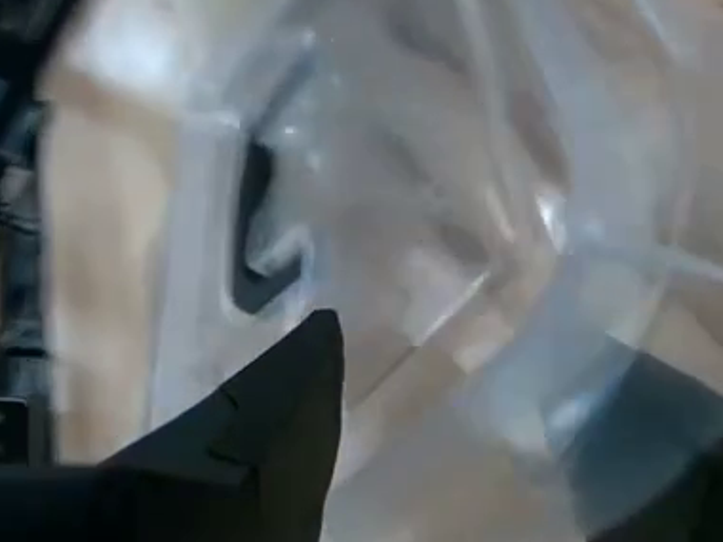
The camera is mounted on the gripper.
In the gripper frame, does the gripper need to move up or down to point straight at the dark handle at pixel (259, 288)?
down
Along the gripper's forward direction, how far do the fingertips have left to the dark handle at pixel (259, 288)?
11.7cm
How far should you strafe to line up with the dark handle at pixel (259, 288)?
6.1cm to the left
